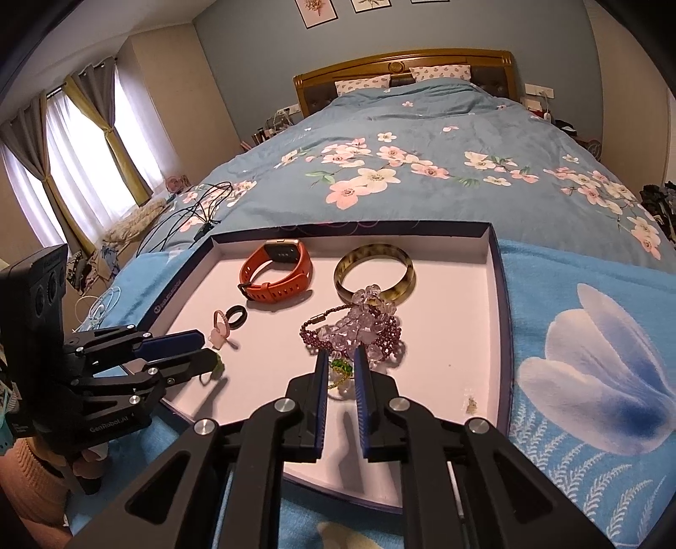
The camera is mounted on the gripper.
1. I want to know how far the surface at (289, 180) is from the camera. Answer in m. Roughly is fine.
Approx. 0.53 meters
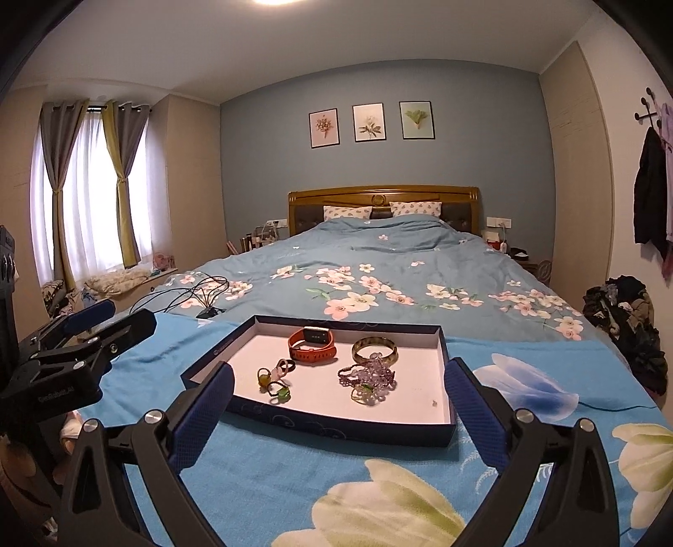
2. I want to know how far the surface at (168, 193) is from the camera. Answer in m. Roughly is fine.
Approx. 2.01 meters
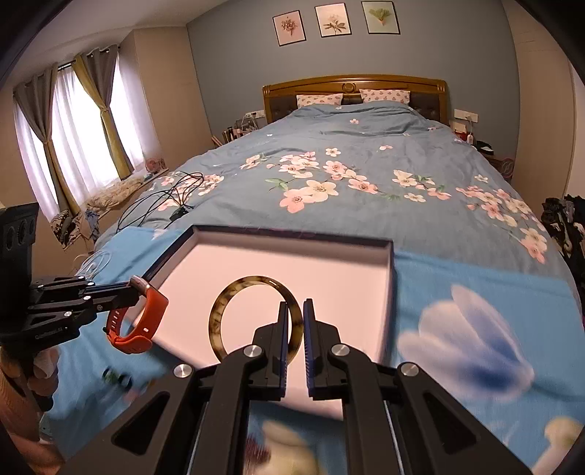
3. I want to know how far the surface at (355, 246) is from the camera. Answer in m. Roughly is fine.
Approx. 0.25 meters
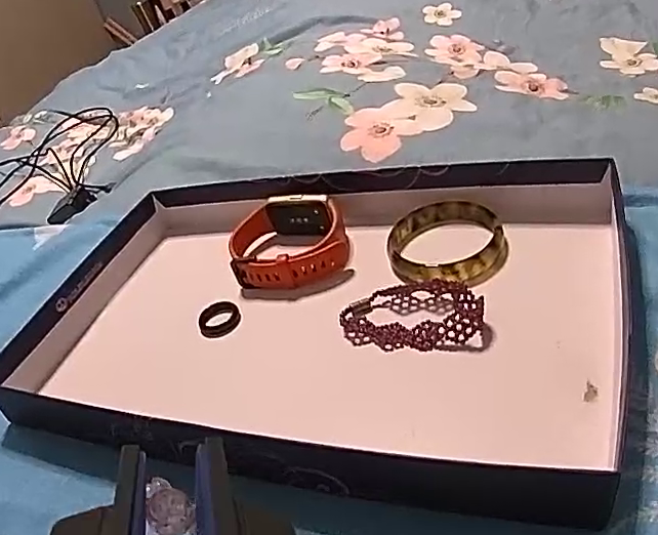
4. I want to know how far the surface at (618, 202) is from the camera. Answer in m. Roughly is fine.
Approx. 0.28 meters
